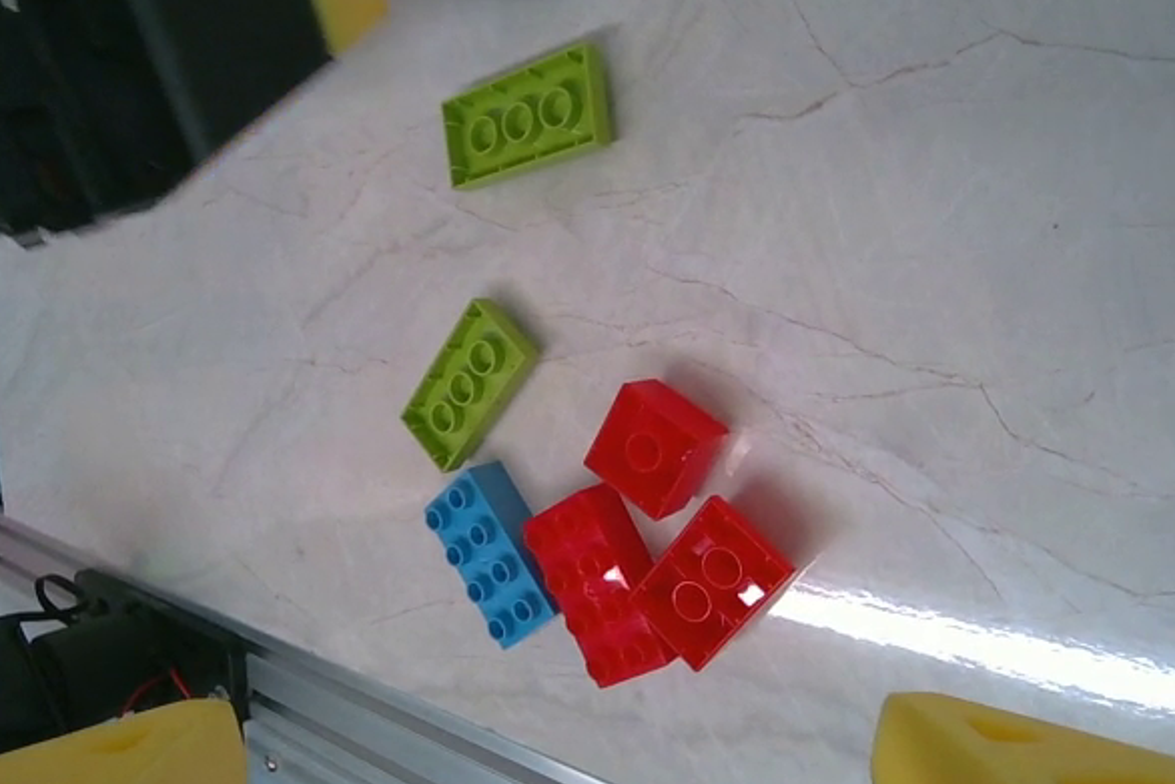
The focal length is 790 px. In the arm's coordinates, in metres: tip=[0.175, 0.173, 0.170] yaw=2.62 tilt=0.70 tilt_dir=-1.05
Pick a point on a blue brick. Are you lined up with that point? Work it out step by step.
Blue brick: at (494, 550)
Spot straight below the gripper: (888, 498)
Gap right in the image ~ -0.134 m
Gap up in the image ~ -0.032 m
Image right, in the arm's axes = (cos(yaw), sin(yaw)) = (cos(2.62), sin(2.62)) = (-0.867, 0.498)
Image up, in the arm's axes = (-sin(yaw), cos(yaw)) = (-0.498, -0.867)
Move = gap right * image right + gap up * image up = -0.134 * (-0.867, 0.498) + (-0.032) * (-0.498, -0.867) = (0.132, -0.039) m
Goal = tip + move = (0.175, 0.173) + (0.132, -0.039) = (0.307, 0.134) m
Distance to move = sqrt(0.132**2 + (-0.039)**2) = 0.138 m
Lined up (within 0.02 m)? 0.138 >= 0.02, so no
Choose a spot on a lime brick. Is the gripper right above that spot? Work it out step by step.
Lime brick: at (474, 381)
Spot straight below the gripper: (888, 498)
Gap right in the image ~ -0.146 m
Gap up in the image ~ 0.030 m
Image right, in the arm's axes = (cos(yaw), sin(yaw)) = (cos(2.62), sin(2.62)) = (-0.867, 0.498)
Image up, in the arm's axes = (-sin(yaw), cos(yaw)) = (-0.498, -0.867)
Move = gap right * image right + gap up * image up = -0.146 * (-0.867, 0.498) + 0.030 * (-0.498, -0.867) = (0.112, -0.099) m
Goal = tip + move = (0.175, 0.173) + (0.112, -0.099) = (0.287, 0.074) m
Distance to move = sqrt(0.112**2 + (-0.099)**2) = 0.149 m
Lined up (within 0.02 m)? 0.149 >= 0.02, so no
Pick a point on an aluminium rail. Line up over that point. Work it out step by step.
Aluminium rail: at (414, 740)
Spot straight below the gripper: (888, 498)
Gap right in the image ~ -0.205 m
Gap up in the image ~ -0.140 m
Image right, in the arm's axes = (cos(yaw), sin(yaw)) = (cos(2.62), sin(2.62)) = (-0.867, 0.498)
Image up, in the arm's axes = (-sin(yaw), cos(yaw)) = (-0.498, -0.867)
Move = gap right * image right + gap up * image up = -0.205 * (-0.867, 0.498) + (-0.140) * (-0.498, -0.867) = (0.247, 0.019) m
Goal = tip + move = (0.175, 0.173) + (0.247, 0.019) = (0.422, 0.192) m
Distance to move = sqrt(0.247**2 + 0.019**2) = 0.248 m
Lined up already (within 0.02 m)? 0.248 >= 0.02, so no
